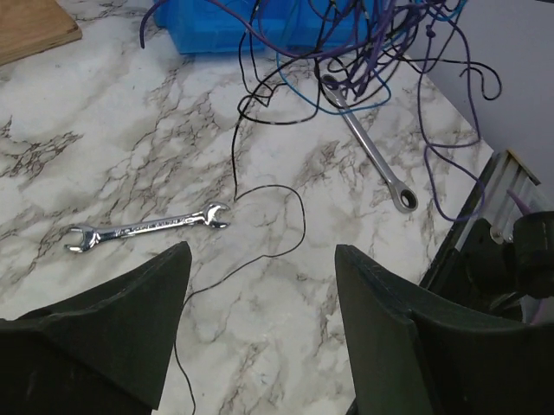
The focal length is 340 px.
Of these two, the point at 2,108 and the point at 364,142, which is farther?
the point at 364,142

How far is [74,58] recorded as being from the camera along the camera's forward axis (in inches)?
13.70

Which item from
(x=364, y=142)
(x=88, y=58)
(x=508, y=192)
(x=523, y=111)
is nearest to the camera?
(x=88, y=58)

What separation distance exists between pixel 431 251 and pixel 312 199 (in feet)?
0.628

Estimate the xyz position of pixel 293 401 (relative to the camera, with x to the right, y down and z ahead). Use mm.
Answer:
(13, 179, 316)

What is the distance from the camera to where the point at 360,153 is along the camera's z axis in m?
0.475

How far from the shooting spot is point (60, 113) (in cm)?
32.2

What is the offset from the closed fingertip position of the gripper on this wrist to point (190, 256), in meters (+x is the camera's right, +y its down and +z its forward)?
(-0.034, 0.001, 0.003)

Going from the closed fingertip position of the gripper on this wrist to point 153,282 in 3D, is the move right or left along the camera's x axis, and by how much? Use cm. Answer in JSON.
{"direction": "left", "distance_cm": 3.4}

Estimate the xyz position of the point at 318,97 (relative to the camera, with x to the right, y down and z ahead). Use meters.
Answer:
(0.055, -0.162, 0.480)

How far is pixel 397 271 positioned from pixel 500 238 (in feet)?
0.728

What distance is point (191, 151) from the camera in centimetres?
36.7

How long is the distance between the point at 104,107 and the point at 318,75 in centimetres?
29.4

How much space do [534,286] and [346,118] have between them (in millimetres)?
309

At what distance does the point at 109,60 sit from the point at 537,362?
42.9cm

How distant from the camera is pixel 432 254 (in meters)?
0.464

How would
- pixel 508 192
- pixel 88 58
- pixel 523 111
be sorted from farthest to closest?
pixel 523 111 > pixel 508 192 > pixel 88 58

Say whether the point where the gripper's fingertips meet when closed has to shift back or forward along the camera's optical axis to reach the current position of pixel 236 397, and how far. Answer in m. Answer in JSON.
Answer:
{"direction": "forward", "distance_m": 0.149}

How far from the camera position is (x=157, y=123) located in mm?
362

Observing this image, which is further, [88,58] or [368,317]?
[88,58]

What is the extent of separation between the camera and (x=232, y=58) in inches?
17.30

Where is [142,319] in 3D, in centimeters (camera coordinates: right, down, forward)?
(-4.0, 3.2, 9.9)

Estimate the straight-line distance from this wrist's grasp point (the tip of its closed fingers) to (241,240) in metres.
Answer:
0.207

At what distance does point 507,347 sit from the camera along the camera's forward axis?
0.141 feet

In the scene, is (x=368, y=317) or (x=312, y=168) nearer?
(x=368, y=317)

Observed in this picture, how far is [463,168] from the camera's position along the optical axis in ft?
1.869

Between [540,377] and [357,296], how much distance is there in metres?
0.073
